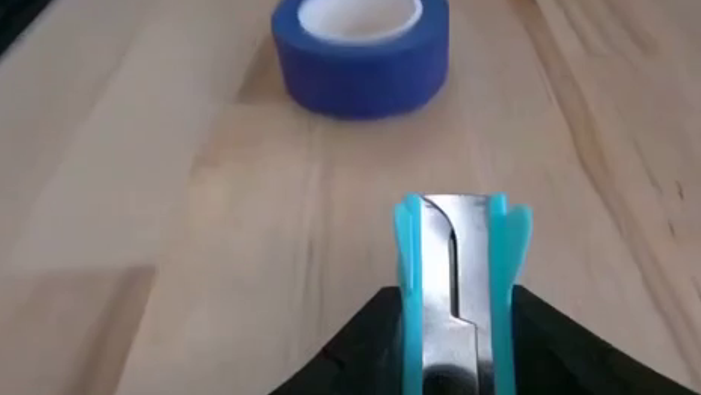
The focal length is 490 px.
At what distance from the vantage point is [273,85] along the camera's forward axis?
19.9 centimetres

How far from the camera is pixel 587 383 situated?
5.9 centimetres

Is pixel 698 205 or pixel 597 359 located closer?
pixel 597 359

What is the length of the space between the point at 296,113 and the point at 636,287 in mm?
127

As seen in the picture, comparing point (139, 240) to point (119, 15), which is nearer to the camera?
point (139, 240)

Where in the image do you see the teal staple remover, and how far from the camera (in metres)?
(453,326), 0.090 metres

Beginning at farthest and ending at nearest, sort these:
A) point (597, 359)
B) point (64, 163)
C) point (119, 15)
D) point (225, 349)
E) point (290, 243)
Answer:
1. point (119, 15)
2. point (64, 163)
3. point (290, 243)
4. point (225, 349)
5. point (597, 359)

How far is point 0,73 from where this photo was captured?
227 millimetres

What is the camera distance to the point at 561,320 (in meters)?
0.082

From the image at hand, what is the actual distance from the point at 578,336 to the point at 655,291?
0.057 metres

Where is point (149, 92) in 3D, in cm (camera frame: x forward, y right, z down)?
(20.5, -7.8, -4.1)

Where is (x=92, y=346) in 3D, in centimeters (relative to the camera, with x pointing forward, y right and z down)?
(12.7, -6.3, 3.7)

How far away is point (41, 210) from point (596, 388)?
16.7 cm

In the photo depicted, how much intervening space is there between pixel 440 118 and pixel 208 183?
0.081m

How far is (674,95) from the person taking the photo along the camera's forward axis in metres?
0.166

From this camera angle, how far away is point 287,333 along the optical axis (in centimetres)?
12.1

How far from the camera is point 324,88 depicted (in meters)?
0.163

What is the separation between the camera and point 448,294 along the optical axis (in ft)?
0.307
